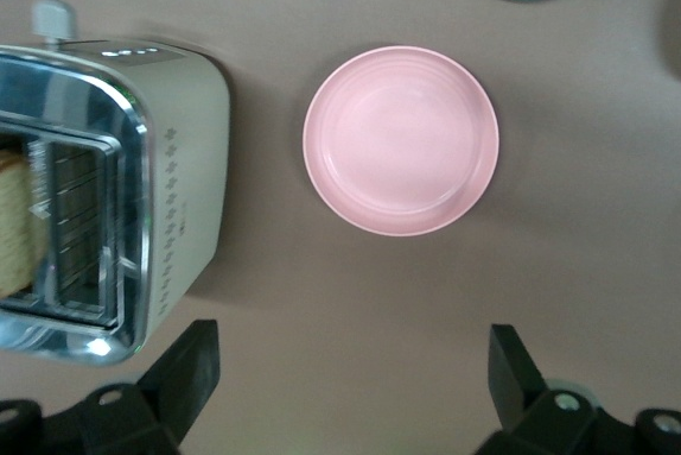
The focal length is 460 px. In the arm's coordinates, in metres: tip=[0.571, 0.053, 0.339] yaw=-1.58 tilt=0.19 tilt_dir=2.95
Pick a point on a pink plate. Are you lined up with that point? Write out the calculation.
Pink plate: pixel (401, 128)
Where the gripper would land: (384, 147)
Offset right in the picture ≈ 0.019 m
Offset up in the picture ≈ 0.020 m
Picture right, in the arm's axes = (cos(yaw), sin(yaw)) = (cos(-1.58), sin(-1.58)) = (-0.009, -1.000)
Picture up, in the arm's axes = (-sin(yaw), cos(yaw)) = (1.000, -0.009)
Move = offset right · picture right + offset up · picture up = 0.019 · (-0.009, -1.000) + 0.020 · (1.000, -0.009) = (0.020, -0.019) m
New position = tip + move = (0.571, 0.053) + (0.020, -0.019) = (0.591, 0.034) m
Length of the move = √(0.020² + (-0.019)²) = 0.028 m
Lined up (within 0.02 m)? 0.028 ≥ 0.02, so no
